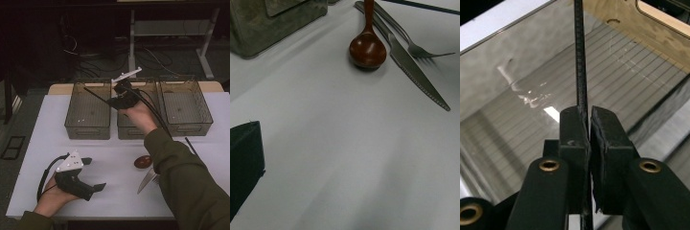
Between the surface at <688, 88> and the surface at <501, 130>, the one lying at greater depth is the surface at <501, 130>.
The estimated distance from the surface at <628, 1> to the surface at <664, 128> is 0.164 meters.
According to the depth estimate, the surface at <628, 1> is 0.304 meters from the camera.
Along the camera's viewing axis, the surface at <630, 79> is 0.283 meters out.
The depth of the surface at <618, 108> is 0.266 meters.
